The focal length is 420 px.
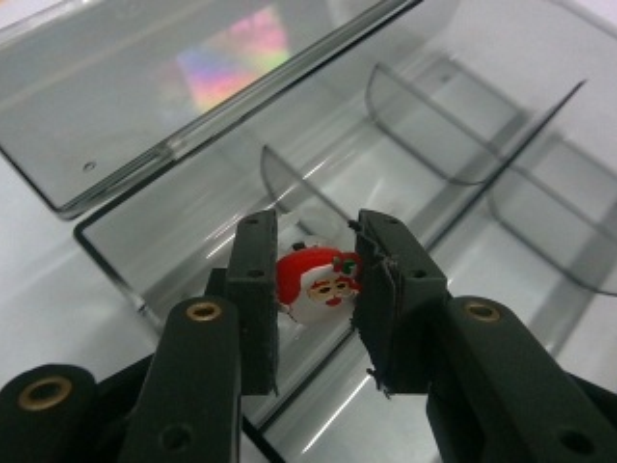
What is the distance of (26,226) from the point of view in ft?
0.441

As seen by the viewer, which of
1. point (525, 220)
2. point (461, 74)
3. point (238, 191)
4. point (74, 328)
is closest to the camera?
point (74, 328)

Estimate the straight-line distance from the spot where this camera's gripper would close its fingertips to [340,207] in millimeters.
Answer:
44

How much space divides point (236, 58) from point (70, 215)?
113 millimetres

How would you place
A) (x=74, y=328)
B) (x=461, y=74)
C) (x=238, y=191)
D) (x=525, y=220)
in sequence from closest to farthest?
1. (x=74, y=328)
2. (x=238, y=191)
3. (x=525, y=220)
4. (x=461, y=74)

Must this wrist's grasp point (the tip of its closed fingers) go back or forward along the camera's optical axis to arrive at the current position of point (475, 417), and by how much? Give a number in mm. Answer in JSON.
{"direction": "back", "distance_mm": 61}

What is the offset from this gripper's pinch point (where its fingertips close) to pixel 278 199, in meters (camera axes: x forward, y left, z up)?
(0.032, 0.012, 0.019)

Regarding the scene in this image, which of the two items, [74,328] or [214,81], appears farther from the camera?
[214,81]

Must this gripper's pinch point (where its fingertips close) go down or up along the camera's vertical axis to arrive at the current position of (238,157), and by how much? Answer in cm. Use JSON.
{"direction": "up", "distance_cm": 3.5}

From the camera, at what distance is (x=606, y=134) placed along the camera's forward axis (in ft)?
0.652

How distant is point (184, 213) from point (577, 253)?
146 mm

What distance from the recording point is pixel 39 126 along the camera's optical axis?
15.1 centimetres

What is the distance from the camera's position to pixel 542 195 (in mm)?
175

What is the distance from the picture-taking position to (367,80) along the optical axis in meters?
0.175

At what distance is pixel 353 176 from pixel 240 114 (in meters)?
0.059

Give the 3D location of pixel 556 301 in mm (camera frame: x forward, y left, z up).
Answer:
(155, -87, -25)

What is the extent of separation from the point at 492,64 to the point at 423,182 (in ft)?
0.278

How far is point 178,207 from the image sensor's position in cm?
13.9

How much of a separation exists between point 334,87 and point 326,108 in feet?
0.035

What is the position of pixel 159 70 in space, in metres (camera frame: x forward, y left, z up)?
(0.171, 0.063, 0.068)

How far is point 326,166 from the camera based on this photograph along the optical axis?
6.34 inches

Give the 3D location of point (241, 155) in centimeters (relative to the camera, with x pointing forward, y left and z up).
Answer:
(15.3, 2.5, 2.8)

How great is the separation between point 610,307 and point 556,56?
0.130m

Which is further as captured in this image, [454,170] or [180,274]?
[454,170]

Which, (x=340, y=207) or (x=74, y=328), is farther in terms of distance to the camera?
(x=340, y=207)

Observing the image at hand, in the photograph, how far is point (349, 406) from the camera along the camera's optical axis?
0.416ft

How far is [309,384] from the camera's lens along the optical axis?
0.416 ft
